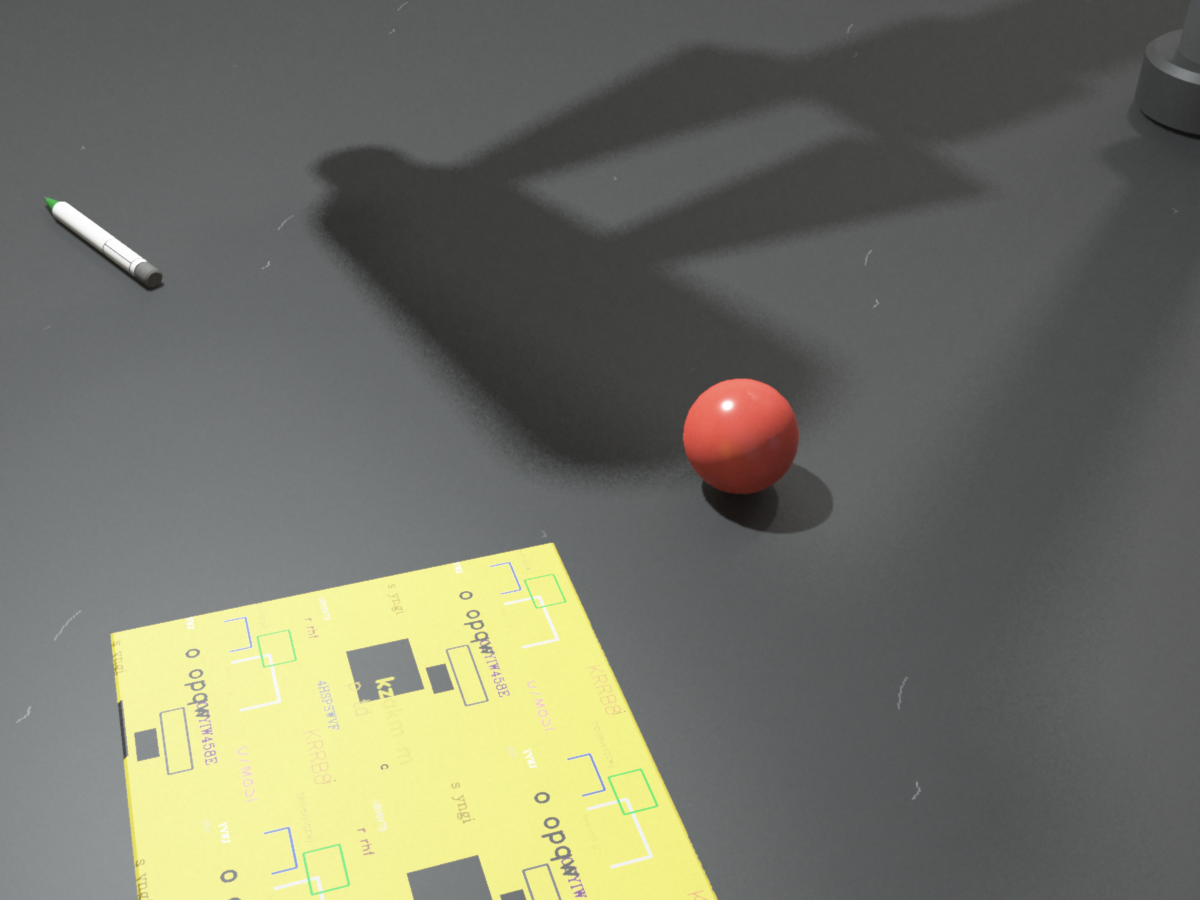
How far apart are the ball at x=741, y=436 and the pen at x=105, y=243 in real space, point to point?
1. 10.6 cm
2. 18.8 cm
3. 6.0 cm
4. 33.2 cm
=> 4
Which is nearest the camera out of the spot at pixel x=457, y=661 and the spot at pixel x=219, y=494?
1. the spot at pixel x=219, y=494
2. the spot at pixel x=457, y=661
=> 2
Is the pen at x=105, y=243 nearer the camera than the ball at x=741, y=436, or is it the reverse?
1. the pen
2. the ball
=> 2
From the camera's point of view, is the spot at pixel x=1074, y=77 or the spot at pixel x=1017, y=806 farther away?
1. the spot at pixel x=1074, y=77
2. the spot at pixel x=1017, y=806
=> 1
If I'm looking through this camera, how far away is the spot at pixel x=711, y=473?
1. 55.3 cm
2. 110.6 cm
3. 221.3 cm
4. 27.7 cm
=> 1
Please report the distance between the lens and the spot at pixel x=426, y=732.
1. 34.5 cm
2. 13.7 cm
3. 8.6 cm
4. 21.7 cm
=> 1
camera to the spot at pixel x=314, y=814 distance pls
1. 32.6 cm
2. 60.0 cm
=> 1
